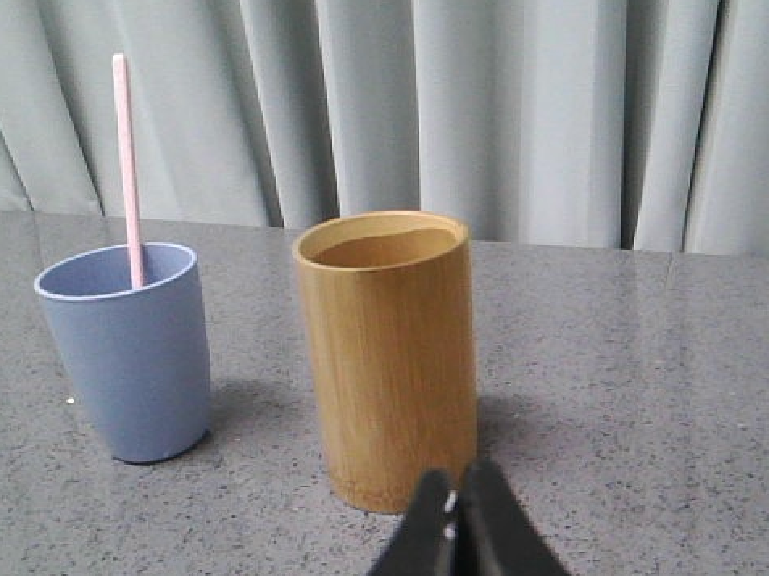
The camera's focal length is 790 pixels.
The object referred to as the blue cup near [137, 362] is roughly 11.9 cm long.
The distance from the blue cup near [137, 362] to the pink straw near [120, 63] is 17.1 cm.
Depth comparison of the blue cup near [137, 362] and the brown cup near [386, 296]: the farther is the blue cup.
